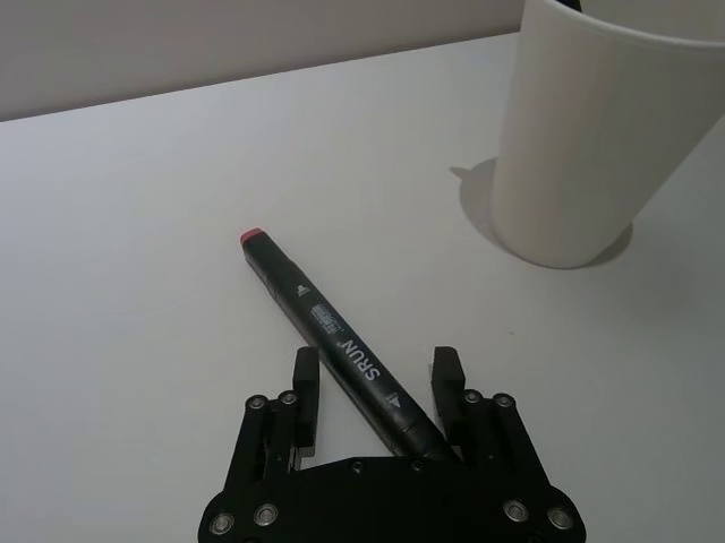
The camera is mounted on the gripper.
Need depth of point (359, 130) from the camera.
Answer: 11.4 in
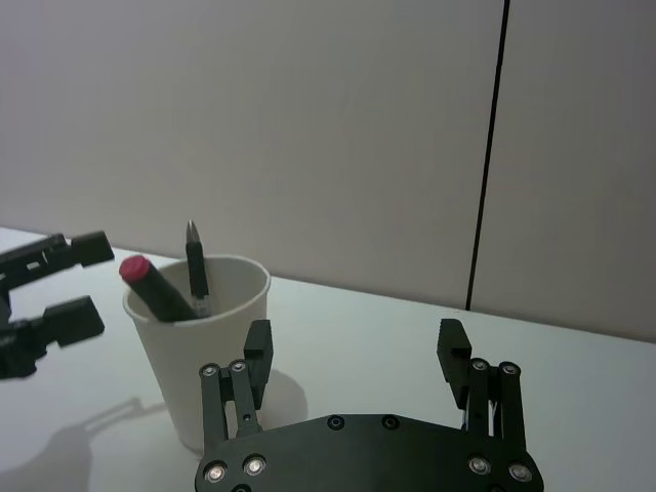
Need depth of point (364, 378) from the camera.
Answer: 13.3 in
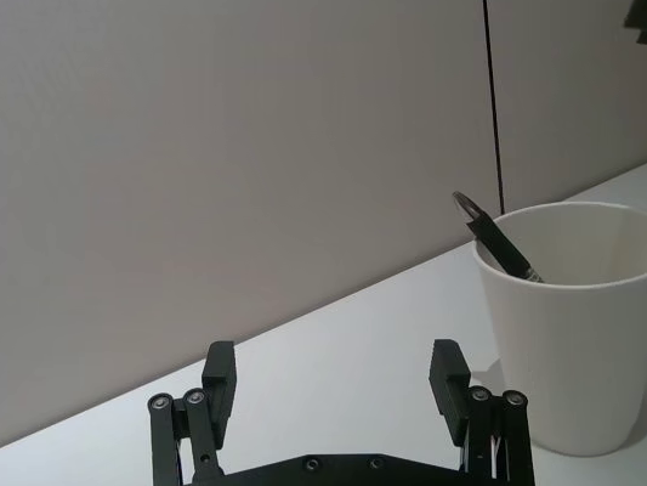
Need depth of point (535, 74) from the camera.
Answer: 18.6 in
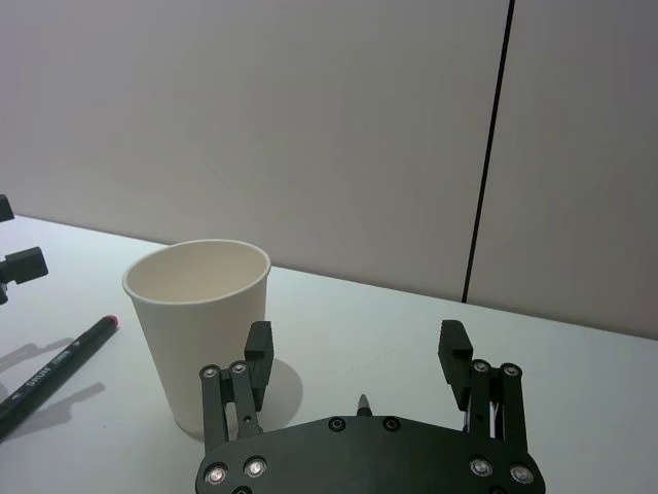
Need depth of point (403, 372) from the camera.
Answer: 13.3 in
